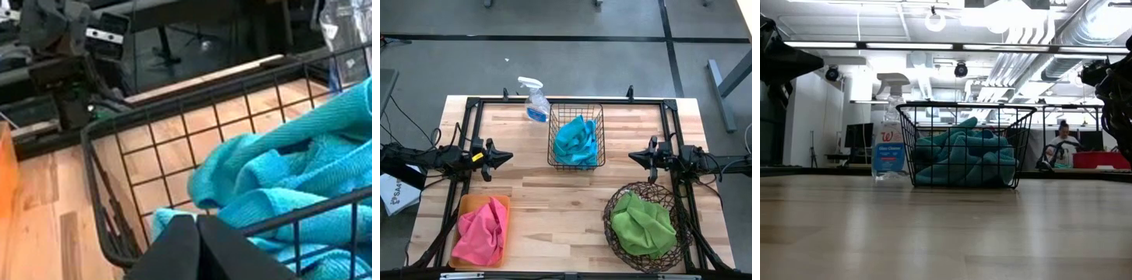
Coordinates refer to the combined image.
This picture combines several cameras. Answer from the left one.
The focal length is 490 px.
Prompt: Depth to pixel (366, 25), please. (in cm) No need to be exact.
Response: 47 cm

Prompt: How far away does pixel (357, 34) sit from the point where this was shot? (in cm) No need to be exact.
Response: 47 cm

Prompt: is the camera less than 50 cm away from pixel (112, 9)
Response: no

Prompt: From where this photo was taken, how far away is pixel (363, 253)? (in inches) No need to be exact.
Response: 11 in

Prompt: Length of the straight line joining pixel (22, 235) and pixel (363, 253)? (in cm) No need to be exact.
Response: 37 cm

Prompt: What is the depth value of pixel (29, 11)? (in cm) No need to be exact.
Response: 53 cm

